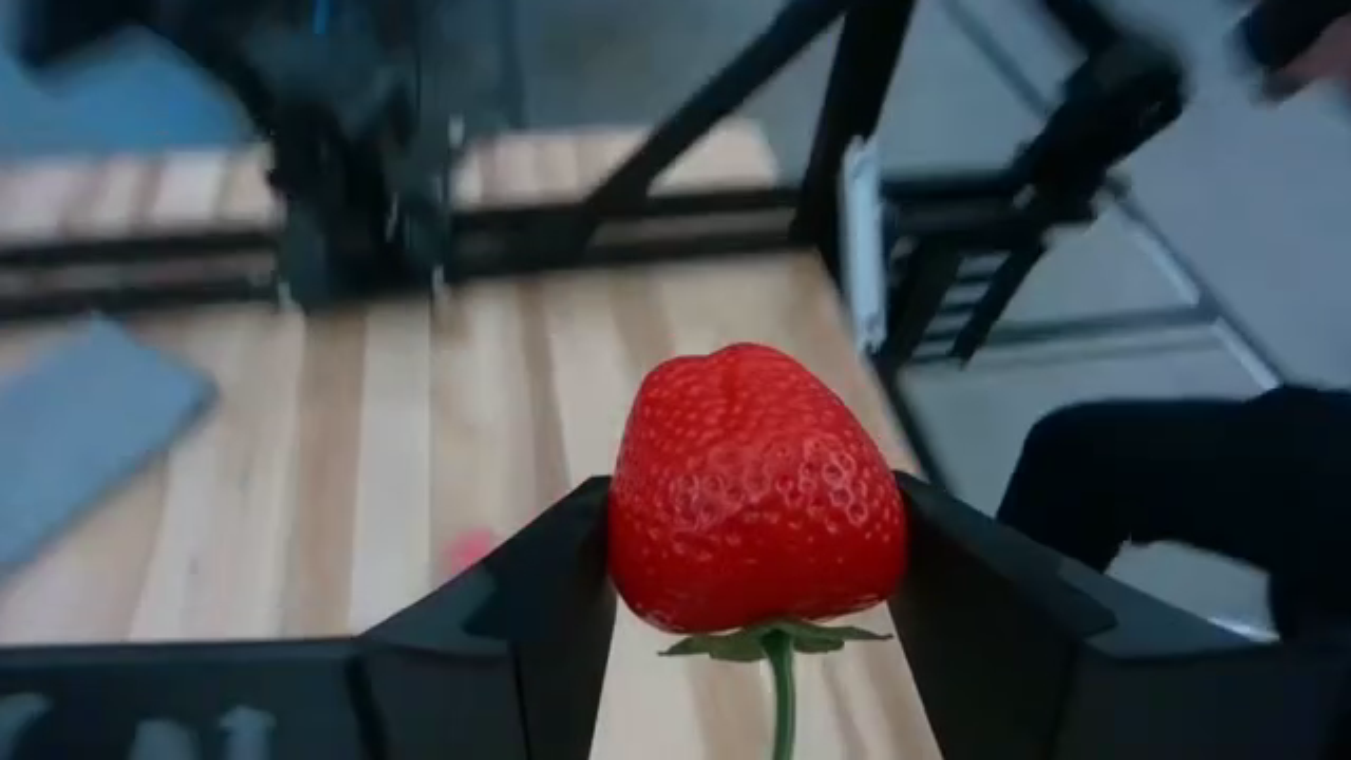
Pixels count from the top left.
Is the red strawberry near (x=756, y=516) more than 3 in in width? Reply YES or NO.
NO
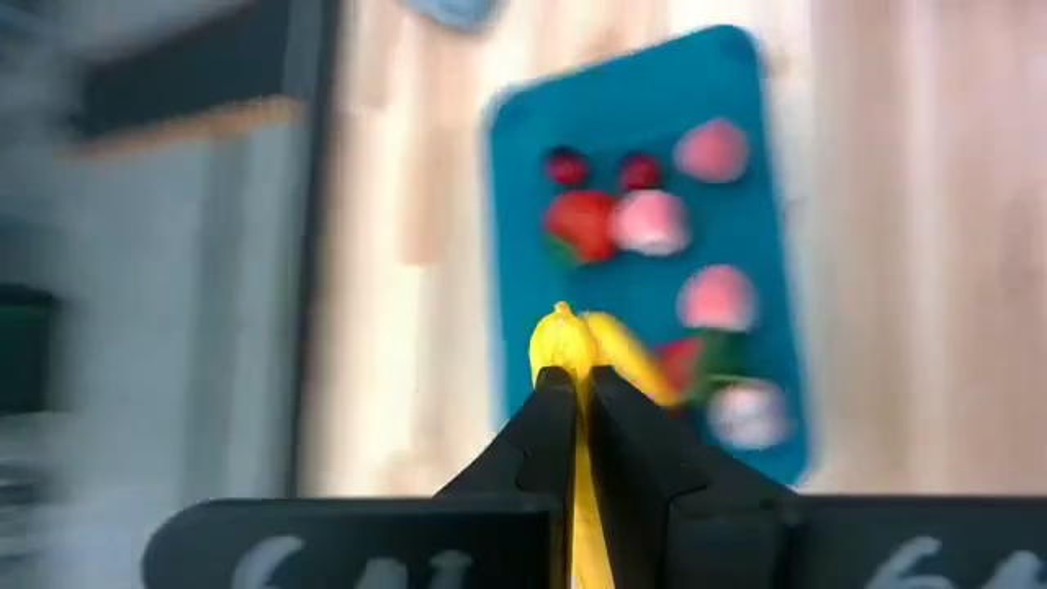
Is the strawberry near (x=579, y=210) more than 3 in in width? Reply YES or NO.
NO
